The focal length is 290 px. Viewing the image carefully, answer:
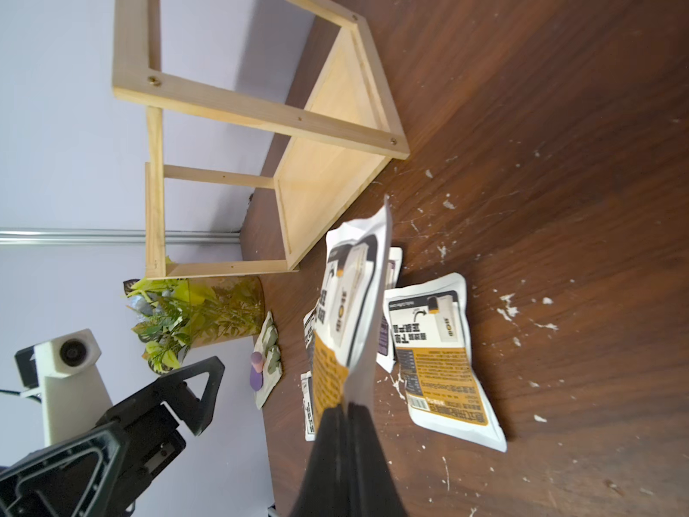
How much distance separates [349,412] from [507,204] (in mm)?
184

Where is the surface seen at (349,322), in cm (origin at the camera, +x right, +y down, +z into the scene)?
(0.2, 2.1, 9.9)

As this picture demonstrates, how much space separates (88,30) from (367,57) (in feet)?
1.346

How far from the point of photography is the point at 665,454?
14.9cm

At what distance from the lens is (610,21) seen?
16.1 cm

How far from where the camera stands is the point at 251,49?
48.0 centimetres

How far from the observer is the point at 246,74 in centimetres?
51.5

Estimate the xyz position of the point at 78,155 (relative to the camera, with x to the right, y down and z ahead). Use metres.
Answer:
(-0.535, -0.192, 0.555)

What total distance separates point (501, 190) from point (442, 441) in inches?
8.10

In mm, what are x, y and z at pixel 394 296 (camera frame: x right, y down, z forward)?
(48, 34, 281)

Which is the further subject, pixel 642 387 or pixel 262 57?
pixel 262 57

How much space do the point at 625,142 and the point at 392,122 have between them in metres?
0.173

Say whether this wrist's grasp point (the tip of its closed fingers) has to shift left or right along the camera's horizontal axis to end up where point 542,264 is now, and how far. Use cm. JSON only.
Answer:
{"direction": "right", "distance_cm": 13.0}

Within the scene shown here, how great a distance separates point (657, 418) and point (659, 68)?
0.524 feet

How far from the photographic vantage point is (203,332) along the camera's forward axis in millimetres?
663

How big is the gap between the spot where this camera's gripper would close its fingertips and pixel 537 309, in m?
0.165

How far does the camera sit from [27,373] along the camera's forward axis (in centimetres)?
22.4

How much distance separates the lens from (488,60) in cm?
21.6

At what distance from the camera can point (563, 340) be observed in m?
0.184

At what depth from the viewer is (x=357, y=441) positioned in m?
0.071

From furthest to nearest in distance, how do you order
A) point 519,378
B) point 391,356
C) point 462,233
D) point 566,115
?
1. point 391,356
2. point 462,233
3. point 519,378
4. point 566,115

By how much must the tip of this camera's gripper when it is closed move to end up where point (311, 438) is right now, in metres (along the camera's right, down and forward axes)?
(-0.052, 0.231, 0.387)

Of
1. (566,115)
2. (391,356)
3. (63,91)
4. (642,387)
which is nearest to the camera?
(642,387)

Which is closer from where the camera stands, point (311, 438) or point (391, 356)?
point (391, 356)

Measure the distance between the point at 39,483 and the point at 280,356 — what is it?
0.451m

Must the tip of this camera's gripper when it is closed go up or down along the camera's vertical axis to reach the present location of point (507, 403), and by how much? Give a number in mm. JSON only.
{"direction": "down", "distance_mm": 46}

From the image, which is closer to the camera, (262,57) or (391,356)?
(391,356)
